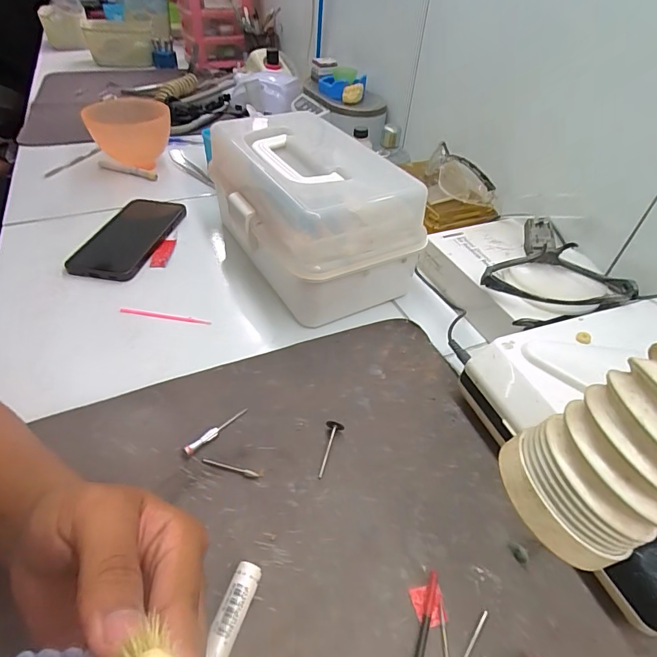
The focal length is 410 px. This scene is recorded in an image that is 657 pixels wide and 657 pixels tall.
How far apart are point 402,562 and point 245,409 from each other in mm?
163

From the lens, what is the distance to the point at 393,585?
0.257m

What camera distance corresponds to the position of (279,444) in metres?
0.323

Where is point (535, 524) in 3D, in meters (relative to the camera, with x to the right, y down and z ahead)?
(0.089, 0.084, 0.176)

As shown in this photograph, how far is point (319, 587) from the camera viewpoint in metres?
0.255

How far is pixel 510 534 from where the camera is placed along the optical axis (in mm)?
282

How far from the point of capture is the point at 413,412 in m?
0.353

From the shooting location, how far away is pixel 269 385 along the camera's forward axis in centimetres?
36.5

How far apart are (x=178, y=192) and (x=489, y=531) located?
0.600 m

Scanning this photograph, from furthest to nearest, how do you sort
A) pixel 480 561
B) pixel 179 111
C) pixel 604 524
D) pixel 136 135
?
pixel 179 111, pixel 136 135, pixel 480 561, pixel 604 524

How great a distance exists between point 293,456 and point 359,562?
8.7 cm

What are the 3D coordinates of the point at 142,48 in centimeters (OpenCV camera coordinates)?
(-47.6, -71.9, 105.2)

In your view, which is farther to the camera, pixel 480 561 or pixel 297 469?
pixel 297 469

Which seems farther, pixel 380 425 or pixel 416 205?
pixel 416 205

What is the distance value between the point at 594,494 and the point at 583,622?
0.147 m

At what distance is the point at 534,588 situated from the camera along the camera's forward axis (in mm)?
259

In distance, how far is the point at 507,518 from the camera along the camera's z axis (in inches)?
11.42

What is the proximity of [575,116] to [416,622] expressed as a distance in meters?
1.267

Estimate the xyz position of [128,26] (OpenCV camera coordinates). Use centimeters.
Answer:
(-53.7, -81.0, 110.1)

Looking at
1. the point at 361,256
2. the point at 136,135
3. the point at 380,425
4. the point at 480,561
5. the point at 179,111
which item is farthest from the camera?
the point at 179,111

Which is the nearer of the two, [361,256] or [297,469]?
[297,469]

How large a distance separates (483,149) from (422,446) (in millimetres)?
1055

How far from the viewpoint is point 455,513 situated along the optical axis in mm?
290
